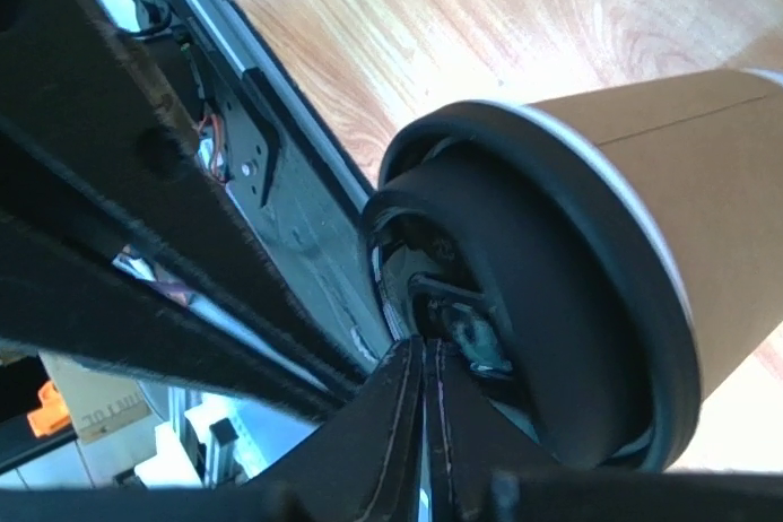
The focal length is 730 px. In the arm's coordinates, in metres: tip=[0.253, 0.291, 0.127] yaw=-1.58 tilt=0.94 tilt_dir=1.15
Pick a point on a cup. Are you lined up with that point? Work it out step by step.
Cup: at (747, 202)
Where the gripper would land if lowered vertically: (736, 193)
Error right in the picture ≈ 0.034 m
Error up in the picture ≈ 0.030 m
Picture right, in the arm's axes = (cos(yaw), sin(yaw)) = (cos(-1.58), sin(-1.58)) = (-0.009, -1.000)
Picture up, in the arm's axes = (-sin(yaw), cos(yaw)) = (1.000, -0.009)
Move = error right * picture right + error up * picture up = 0.034 * (-0.009, -1.000) + 0.030 * (1.000, -0.009) = (0.030, -0.034) m
Target = tip + move = (0.253, 0.291) + (0.030, -0.034) = (0.283, 0.257) m
Length of the move = sqrt(0.030^2 + (-0.034)^2) = 0.045 m
Lined up (within 0.02 m)? 0.045 >= 0.02, so no
